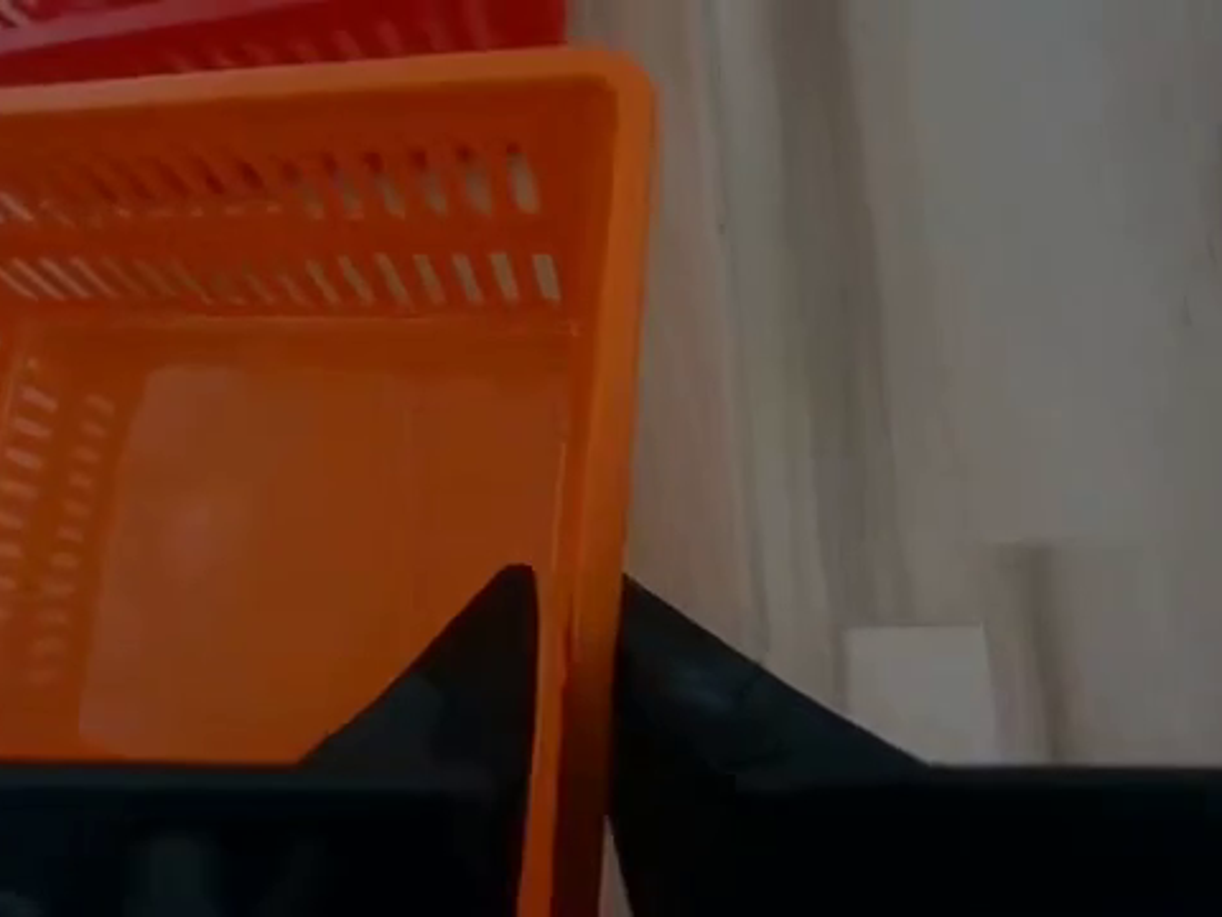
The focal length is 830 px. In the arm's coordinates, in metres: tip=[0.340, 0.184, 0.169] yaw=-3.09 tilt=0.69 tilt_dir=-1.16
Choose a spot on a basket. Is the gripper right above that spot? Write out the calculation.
Basket: pixel (579, 587)
Spot straight below the gripper: (679, 672)
Offset right in the picture ≈ 0.006 m (measured in the arm's xy plane; from this camera angle, the point appears left of the landing spot)
Offset up in the picture ≈ -0.001 m
Picture right, in the arm's axes = (cos(yaw), sin(yaw)) = (cos(-3.09), sin(-3.09)) = (-0.999, -0.052)
Picture up, in the arm's axes = (-sin(yaw), cos(yaw)) = (0.052, -0.999)
Move = offset right × picture right + offset up × picture up = 0.006 × (-0.999, -0.052) + (-0.001) × (0.052, -0.999) = (-0.006, 0.001) m
New position = tip + move = (0.340, 0.184) + (-0.006, 0.001) = (0.334, 0.185) m
Length of the move = √((-0.006)² + 0.001²) = 0.006 m
Lined up (within 0.02 m)? 0.006 < 0.02, so yes
